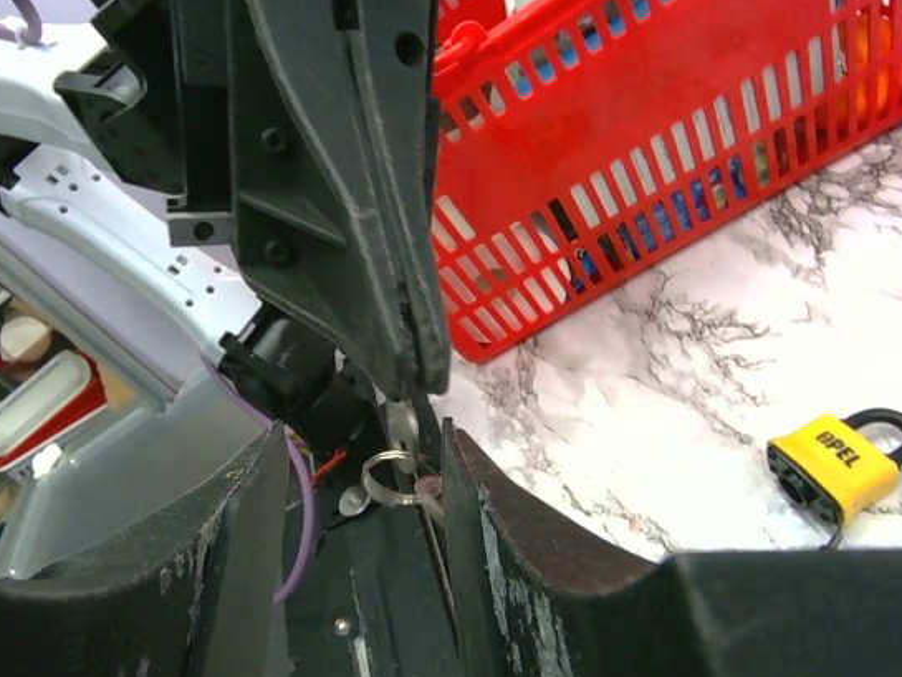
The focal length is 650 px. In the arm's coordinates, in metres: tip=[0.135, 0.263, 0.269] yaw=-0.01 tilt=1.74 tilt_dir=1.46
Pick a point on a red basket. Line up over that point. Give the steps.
Red basket: at (623, 115)
Going straight down, the gripper lands: below the picture
Offset right in the picture ≈ 0.118 m
Offset up in the picture ≈ 0.314 m
Picture right, in the arm's axes = (cos(yaw), sin(yaw)) = (cos(-0.01), sin(-0.01)) = (1.000, -0.010)
Picture up, in the arm's axes = (-sin(yaw), cos(yaw)) = (0.010, 1.000)
Move = offset right × picture right + offset up × picture up = 0.118 × (1.000, -0.010) + 0.314 × (0.010, 1.000) = (0.121, 0.313) m
Target = tip + move = (0.135, 0.263) + (0.121, 0.313) = (0.256, 0.576) m
Length of the move = √(0.121² + 0.313²) = 0.336 m
Lined up to begin with (within 0.02 m)? 0.336 ≥ 0.02, so no
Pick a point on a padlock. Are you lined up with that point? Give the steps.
Padlock: at (833, 470)
Going straight down, the gripper lands: below the picture
Offset right in the picture ≈ 0.121 m
Offset up in the picture ≈ 0.103 m
Picture right, in the arm's axes = (cos(yaw), sin(yaw)) = (cos(-0.01), sin(-0.01)) = (1.000, -0.010)
Picture up, in the arm's axes = (-sin(yaw), cos(yaw)) = (0.010, 1.000)
Move = offset right × picture right + offset up × picture up = 0.121 × (1.000, -0.010) + 0.103 × (0.010, 1.000) = (0.122, 0.102) m
Target = tip + move = (0.135, 0.263) + (0.122, 0.102) = (0.257, 0.365) m
Length of the move = √(0.122² + 0.102²) = 0.159 m
Lined up (within 0.02 m)? 0.159 ≥ 0.02, so no
